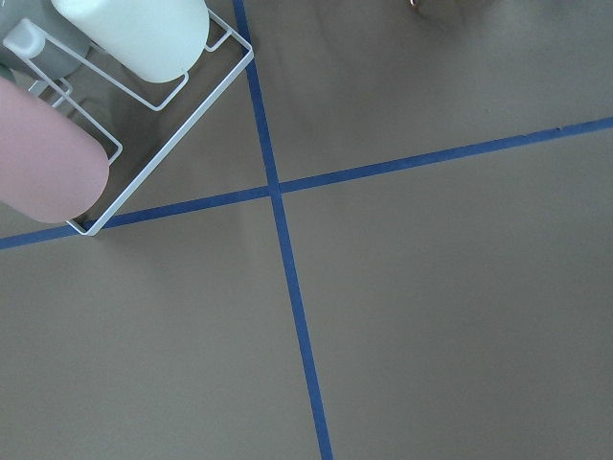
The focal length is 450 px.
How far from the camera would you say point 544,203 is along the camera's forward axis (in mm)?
405

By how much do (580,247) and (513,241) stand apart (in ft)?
0.199

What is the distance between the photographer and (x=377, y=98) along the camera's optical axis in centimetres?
41.5

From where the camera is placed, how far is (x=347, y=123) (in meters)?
0.414

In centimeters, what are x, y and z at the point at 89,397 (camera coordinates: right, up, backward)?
(-19.5, -14.8, -40.0)

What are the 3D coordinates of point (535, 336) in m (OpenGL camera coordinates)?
(0.204, -0.093, -0.397)

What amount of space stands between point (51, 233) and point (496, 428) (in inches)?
17.28

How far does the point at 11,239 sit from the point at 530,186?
1.573ft

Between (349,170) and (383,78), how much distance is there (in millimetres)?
93

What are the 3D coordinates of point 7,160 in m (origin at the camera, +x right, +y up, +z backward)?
(-0.191, 0.046, -0.282)

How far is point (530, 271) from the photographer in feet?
1.316

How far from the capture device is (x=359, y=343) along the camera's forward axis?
0.399m

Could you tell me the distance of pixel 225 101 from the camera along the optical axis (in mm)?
417

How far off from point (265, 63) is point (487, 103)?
0.209 metres

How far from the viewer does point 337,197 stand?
409mm

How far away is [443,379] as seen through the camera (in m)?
0.395

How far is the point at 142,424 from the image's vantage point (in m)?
0.397

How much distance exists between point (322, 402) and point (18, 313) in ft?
0.945
